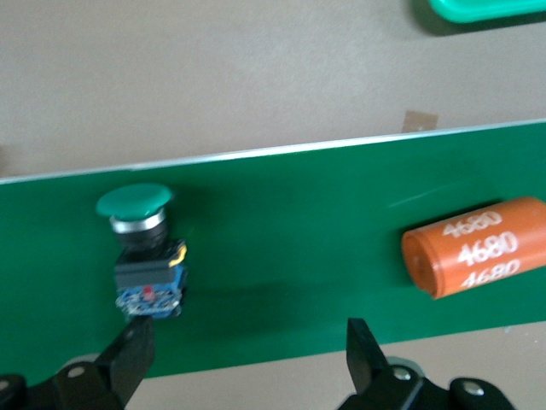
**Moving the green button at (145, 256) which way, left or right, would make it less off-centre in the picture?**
right

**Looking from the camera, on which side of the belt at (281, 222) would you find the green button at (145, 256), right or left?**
left

